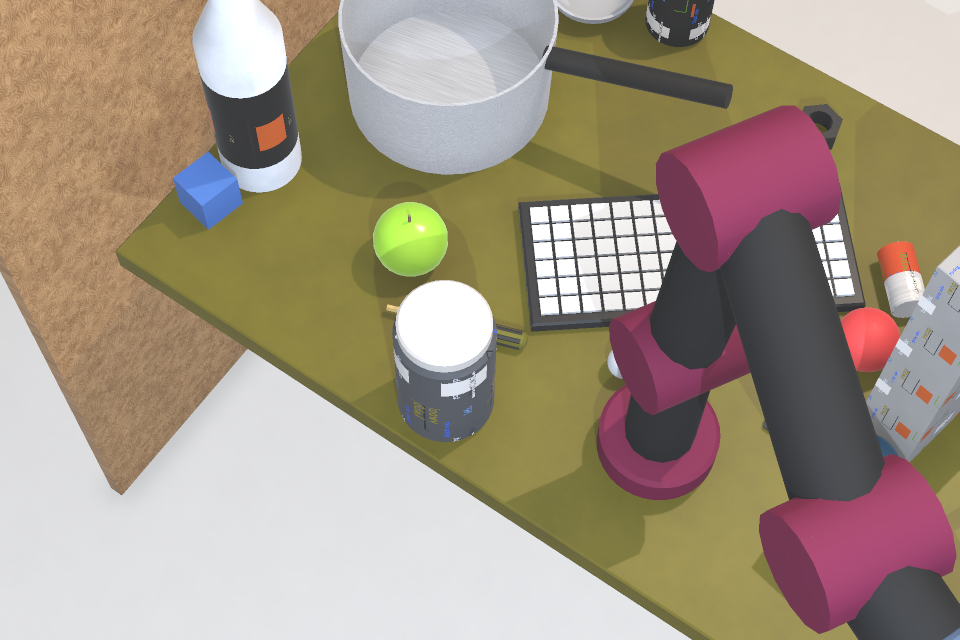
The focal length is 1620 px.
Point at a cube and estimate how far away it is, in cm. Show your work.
Pixel: (208, 190)
Edge pixels: (189, 166), (227, 214)
Apparent span = √((227 - 189)² + (214 - 166)²) = 61 px
True span ≈ 5.6 cm
Distance = focal length × true span / apparent span = 1620 × 5.6 / 61 = 148.7 cm
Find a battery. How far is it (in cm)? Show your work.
Pixel: (901, 277)
Edge pixels: (884, 283), (920, 274)
Apparent span = √((920 - 884)² + (283 - 274)²) = 37 px
True span ≈ 3.2 cm
Distance = focal length × true span / apparent span = 1620 × 3.2 / 37 = 140.1 cm
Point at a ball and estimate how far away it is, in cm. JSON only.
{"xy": [870, 337], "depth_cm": 138.9}
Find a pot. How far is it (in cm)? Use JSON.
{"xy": [471, 69], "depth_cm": 157.8}
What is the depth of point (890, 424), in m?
1.345
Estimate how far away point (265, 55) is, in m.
1.352
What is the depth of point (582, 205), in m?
1.492
